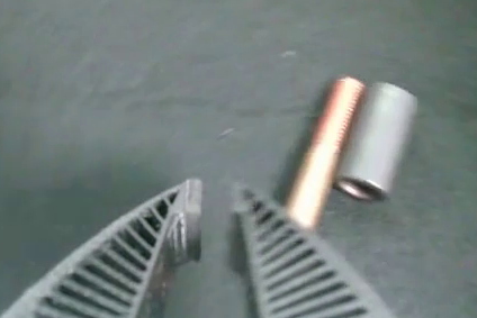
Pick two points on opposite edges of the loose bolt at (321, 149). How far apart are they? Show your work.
Physical size ≈ 1.1 cm
Endpoints: (308, 145), (339, 156)
Size in pixels = √((339 − 308)² + (156 − 145)²) = 33 px
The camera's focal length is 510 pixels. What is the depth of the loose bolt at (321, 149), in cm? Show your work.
Distance = focal length × physical size / size in pixels = 510 × 1.1 / 33 = 17.0 cm
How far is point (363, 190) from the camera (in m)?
0.159
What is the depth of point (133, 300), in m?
0.092
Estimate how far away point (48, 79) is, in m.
0.183
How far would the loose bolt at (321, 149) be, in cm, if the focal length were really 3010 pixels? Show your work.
Distance = focal length × physical size / size in pixels = 3010 × 1.1 / 33 = 100.3 cm
